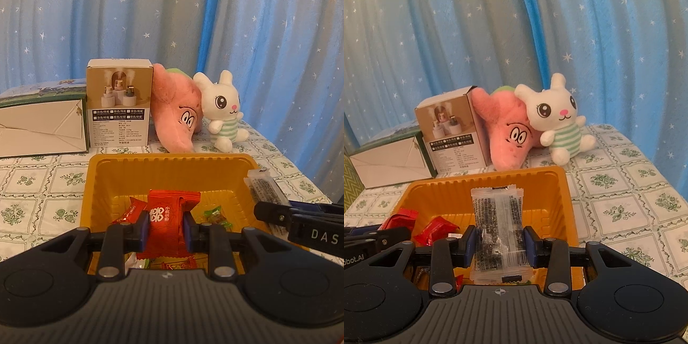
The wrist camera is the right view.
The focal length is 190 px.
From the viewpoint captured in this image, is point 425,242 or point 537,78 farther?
point 537,78

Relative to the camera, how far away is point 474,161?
0.471m

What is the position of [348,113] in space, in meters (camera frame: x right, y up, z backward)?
(-1.030, 0.396, -0.874)

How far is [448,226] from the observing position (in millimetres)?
289

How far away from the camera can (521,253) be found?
126 mm

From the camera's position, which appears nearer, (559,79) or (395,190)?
(559,79)

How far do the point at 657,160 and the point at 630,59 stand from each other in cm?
39.4

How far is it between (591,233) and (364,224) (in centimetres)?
47.8

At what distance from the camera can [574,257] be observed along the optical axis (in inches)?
3.46

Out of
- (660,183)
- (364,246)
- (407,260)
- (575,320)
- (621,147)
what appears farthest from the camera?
(621,147)

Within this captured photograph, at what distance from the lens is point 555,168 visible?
292mm

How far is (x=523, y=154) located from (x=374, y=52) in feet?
2.823

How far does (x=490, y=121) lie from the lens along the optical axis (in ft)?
1.436

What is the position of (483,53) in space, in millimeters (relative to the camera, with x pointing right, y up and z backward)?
(-102, 407, -586)

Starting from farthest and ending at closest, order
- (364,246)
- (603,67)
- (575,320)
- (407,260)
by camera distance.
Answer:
(603,67) → (364,246) → (407,260) → (575,320)

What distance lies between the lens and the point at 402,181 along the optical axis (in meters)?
0.479

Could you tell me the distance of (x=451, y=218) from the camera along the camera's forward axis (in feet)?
1.101

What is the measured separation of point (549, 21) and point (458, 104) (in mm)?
361

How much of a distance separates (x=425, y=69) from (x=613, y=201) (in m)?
0.798

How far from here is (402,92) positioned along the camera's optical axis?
71.6 centimetres

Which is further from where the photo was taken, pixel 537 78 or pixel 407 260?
pixel 537 78

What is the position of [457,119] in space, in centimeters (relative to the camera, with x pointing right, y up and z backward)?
(-12.6, 11.7, -41.4)

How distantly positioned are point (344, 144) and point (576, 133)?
1.469 m
